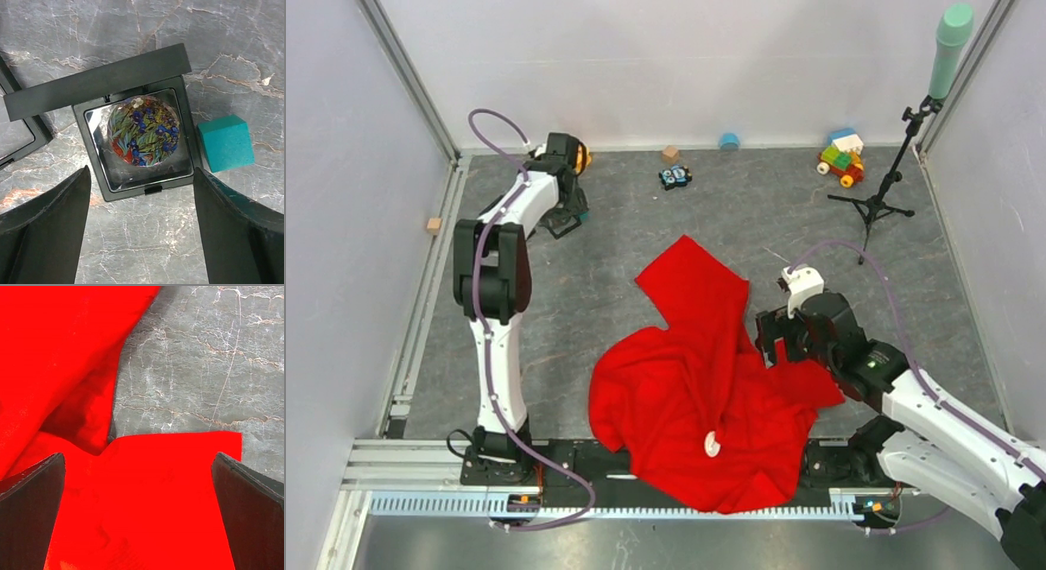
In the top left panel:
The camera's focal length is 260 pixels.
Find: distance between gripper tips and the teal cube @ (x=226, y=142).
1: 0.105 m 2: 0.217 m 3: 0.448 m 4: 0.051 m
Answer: 4
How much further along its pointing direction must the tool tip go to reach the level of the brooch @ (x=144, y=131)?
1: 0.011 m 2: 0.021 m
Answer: 2
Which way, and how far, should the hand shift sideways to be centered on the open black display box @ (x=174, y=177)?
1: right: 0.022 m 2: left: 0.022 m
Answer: 1
